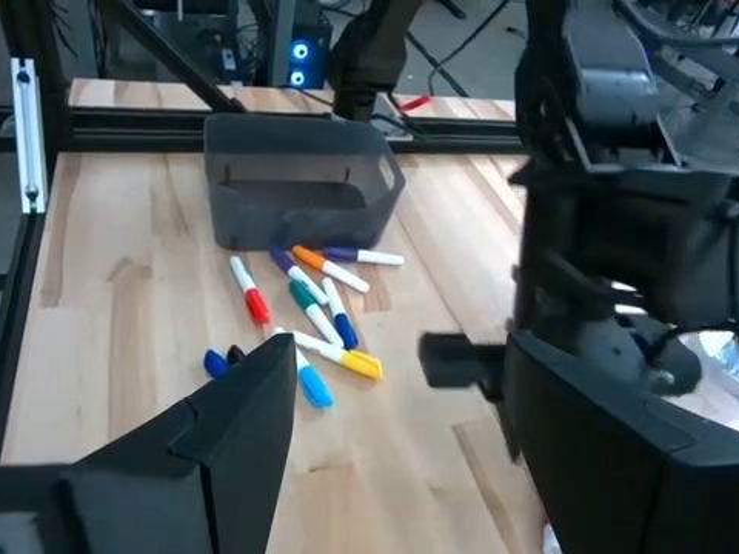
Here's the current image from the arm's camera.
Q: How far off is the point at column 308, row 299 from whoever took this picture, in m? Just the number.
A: 0.47
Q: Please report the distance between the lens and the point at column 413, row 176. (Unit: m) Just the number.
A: 0.68
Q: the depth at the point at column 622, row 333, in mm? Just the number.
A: 285
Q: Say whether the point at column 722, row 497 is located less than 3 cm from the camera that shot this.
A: No.
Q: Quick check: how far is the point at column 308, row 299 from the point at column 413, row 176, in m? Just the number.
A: 0.28
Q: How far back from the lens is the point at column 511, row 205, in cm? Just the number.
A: 67
